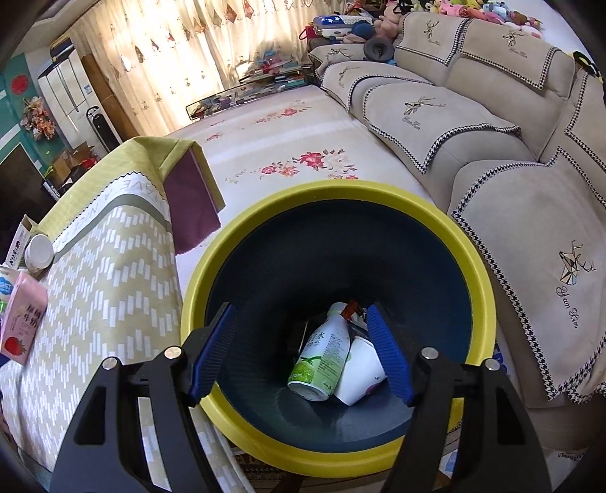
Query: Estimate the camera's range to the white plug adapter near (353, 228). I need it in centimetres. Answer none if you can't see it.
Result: none
Query: is there a beige sofa here
Answer yes or no.
Result: Yes.
Query: Estimate depth: the table near (106, 266). I need it in centimetres. Answer none if you can't see it.
Result: The table near (106, 266) is at a depth of 14.5 cm.
Query: Which is closer to where the photo was taken from, the spot at pixel (369, 126) or the spot at pixel (444, 332)?
Result: In the comparison between the spot at pixel (369, 126) and the spot at pixel (444, 332), the closer to the camera is the spot at pixel (444, 332).
Query: Point to a yellow-rimmed bin, then give the depth in centimetres. Answer none if you can't see it.
Result: (474, 266), 13.7 cm
Query: depth of the green-labelled bottle
I need it in centimetres. Answer none if you can't see it.
Result: The green-labelled bottle sits 27.3 cm from the camera.
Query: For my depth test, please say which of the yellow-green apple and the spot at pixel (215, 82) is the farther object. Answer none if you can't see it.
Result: none
